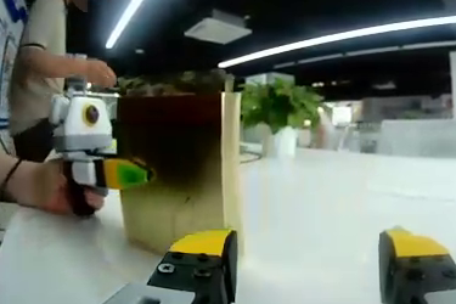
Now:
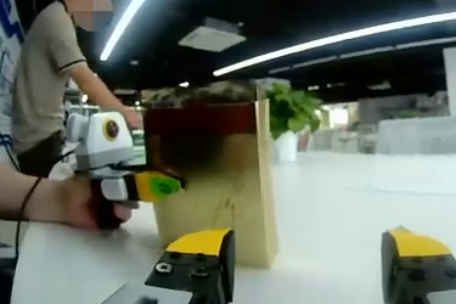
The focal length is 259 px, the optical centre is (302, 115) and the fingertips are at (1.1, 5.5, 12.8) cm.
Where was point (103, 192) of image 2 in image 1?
[74, 176]
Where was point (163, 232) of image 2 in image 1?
[128, 222]
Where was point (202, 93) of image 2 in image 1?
[175, 82]
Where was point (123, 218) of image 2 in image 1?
[95, 205]
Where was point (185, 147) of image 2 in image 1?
[153, 136]
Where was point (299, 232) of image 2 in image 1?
[288, 232]
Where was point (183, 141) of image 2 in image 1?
[150, 130]
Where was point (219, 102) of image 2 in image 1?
[187, 92]
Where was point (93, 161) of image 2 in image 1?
[68, 143]
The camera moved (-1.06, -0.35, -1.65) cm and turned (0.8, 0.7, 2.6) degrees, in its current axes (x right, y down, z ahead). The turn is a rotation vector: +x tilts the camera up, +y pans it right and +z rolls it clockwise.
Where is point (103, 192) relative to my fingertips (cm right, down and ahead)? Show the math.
Same point in image 1: (74, 176)
Lens distortion: too large to triangulate
Depth by eye ≈ 20.0 cm
Right of the camera ≈ -20.6 cm
Down from the camera ≈ 8.0 cm
From the fingertips = (right, down, depth) − fingertips = (-20.6, 8.0, 20.0) − (1.1, 5.5, 12.8) = (-21.7, 2.5, 7.2) cm
If I closed now, would that point be between the fingertips? no
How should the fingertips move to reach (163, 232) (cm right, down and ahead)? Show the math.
Same point in image 1: (128, 222)
Lens distortion: too large to triangulate
Depth by eye ≈ 22.8 cm
Right of the camera ≈ -15.0 cm
Down from the camera ≈ 12.6 cm
From the fingertips = (right, down, depth) − fingertips = (-15.0, 12.6, 22.8) − (1.1, 5.5, 12.8) = (-16.1, 7.1, 10.0) cm
If I closed now, would that point be between the fingertips? no
